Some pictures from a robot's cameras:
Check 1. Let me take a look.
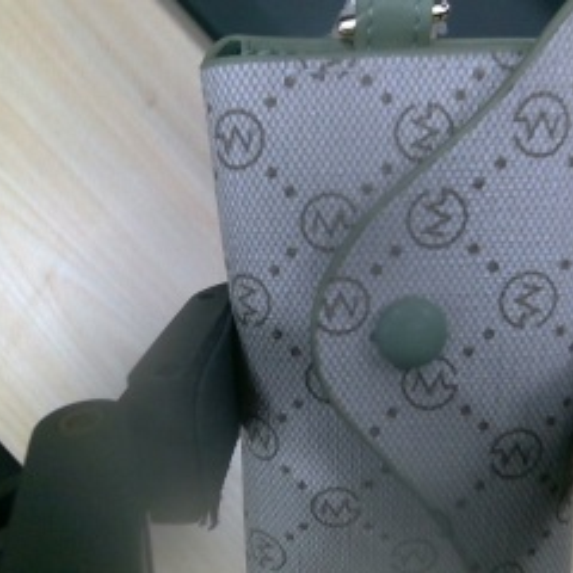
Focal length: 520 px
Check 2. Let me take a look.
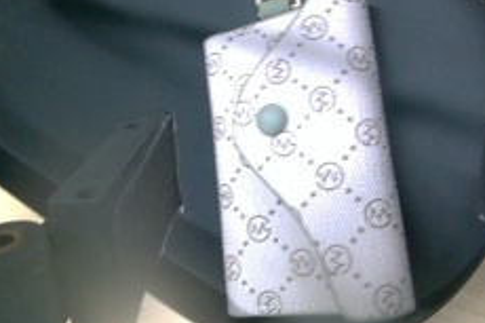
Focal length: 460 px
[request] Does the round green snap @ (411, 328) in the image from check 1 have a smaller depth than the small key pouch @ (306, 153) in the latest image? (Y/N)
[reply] Y
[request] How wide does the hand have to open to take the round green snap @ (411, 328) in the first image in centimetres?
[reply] 1.0 cm
